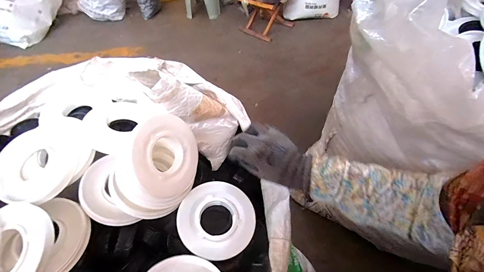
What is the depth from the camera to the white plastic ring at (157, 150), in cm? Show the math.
Opposite edges: (164, 113), (164, 197)
True span across the view ≈ 13.8 cm
Span in pixels = 197 − 113 = 84 px
Focal length ≈ 260 px
Depth = focal length × true span ÷ span in pixels = 260 × 13.8 ÷ 84 = 42.7 cm
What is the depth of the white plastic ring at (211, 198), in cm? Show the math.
Opposite edges: (216, 181), (216, 261)
True span across the view ≈ 13.8 cm
Span in pixels = 261 − 181 = 80 px
Depth = focal length × true span ÷ span in pixels = 260 × 13.8 ÷ 80 = 44.9 cm
